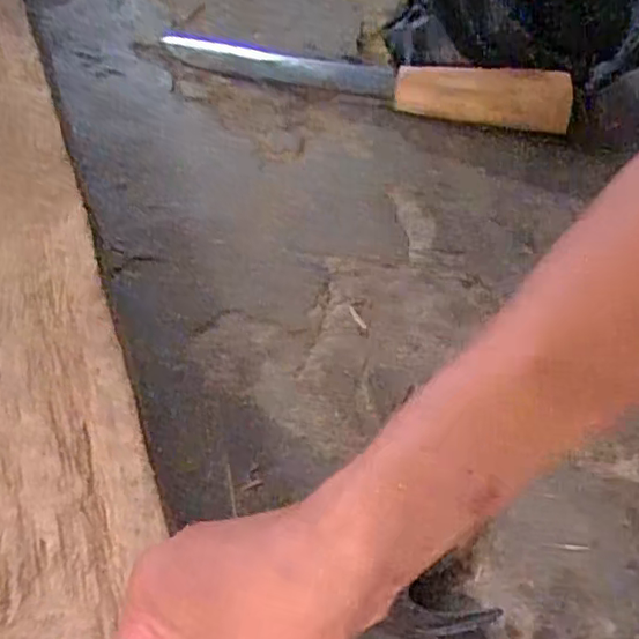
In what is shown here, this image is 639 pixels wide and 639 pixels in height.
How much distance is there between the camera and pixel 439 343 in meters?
0.454

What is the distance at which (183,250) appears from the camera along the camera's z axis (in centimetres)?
48.4

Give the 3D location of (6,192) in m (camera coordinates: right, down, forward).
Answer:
(-0.186, -0.076, 0.435)

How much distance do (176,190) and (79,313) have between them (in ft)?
0.501

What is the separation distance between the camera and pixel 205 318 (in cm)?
45.8

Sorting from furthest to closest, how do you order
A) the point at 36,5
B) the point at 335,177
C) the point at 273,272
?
the point at 36,5, the point at 335,177, the point at 273,272

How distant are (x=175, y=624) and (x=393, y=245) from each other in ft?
0.994

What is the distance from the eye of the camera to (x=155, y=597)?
0.259 metres

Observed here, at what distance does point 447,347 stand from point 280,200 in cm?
16.0

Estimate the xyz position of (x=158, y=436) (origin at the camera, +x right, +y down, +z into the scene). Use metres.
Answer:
(-0.090, 0.066, 0.410)

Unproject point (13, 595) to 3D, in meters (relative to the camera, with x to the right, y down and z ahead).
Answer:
(-0.132, 0.119, 0.316)

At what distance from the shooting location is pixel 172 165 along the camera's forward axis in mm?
524

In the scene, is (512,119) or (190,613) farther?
(512,119)

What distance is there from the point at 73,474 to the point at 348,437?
0.151m

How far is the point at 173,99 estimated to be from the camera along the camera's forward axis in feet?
1.858

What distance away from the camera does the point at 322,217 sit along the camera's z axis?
1.655 ft

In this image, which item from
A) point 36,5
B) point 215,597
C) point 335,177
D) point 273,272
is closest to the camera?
point 215,597

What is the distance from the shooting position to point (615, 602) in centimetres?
37.1

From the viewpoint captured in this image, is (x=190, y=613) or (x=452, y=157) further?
(x=452, y=157)

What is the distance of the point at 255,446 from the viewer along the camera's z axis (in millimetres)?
412

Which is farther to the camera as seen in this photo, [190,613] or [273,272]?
[273,272]

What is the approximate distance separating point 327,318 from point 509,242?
14.2 centimetres

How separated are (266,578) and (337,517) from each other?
3.1 cm
